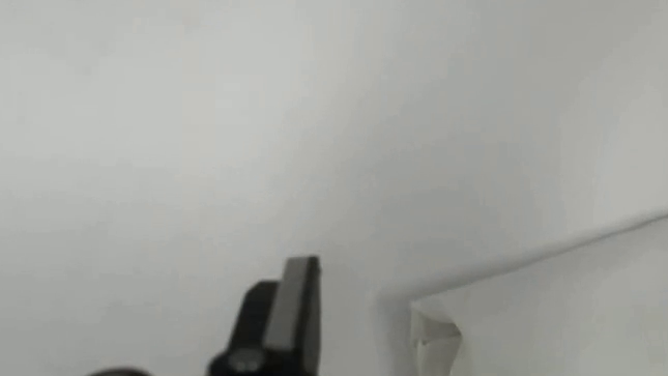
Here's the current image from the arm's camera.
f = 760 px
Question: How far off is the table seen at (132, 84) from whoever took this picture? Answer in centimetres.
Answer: 41.2 centimetres.

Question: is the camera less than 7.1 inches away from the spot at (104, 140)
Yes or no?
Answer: No.

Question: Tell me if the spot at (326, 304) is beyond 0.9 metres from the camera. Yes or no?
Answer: No.

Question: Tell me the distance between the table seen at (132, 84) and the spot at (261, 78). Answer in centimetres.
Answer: 6.8 centimetres.

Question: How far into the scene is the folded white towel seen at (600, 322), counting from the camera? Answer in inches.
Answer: 16.6 inches.

